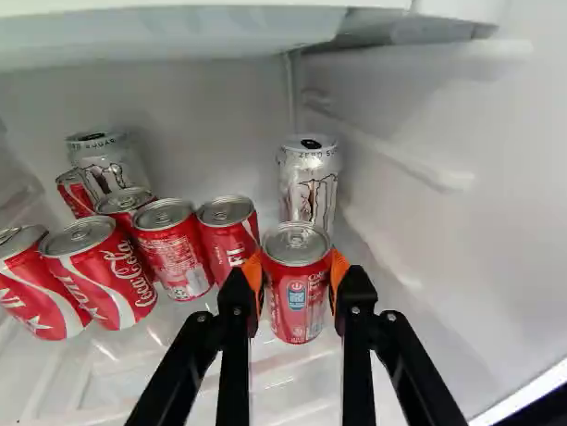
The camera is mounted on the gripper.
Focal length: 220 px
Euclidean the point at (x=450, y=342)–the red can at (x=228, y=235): 18.5 centimeters
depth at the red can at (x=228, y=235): 19.5 centimeters
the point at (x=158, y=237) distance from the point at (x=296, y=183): 13.0 centimeters
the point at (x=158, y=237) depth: 19.7 centimeters
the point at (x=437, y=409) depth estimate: 7.4 centimeters
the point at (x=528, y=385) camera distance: 11.1 centimeters
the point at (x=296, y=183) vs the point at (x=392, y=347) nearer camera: The point at (x=392, y=347)
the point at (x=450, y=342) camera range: 14.0 centimeters
